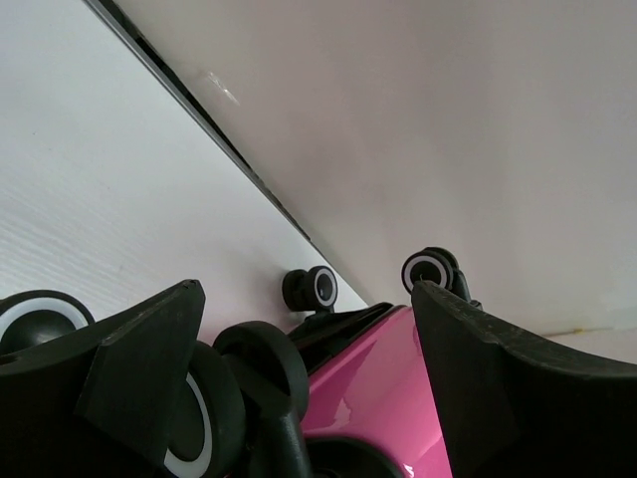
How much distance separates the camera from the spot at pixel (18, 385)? It's roughly 0.060m from the lens.
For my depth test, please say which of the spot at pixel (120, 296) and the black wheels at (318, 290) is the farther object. The more distant is the black wheels at (318, 290).
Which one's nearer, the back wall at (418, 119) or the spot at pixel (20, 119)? Closer: the spot at pixel (20, 119)
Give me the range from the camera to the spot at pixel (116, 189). Close to 0.295m.
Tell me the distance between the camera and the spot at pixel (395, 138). The camera is 0.432m from the spot at pixel (395, 138).
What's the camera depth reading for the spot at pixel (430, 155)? About 0.451m from the camera.
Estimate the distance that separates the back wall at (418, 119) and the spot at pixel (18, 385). 0.409m
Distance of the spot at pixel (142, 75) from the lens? 0.341m.
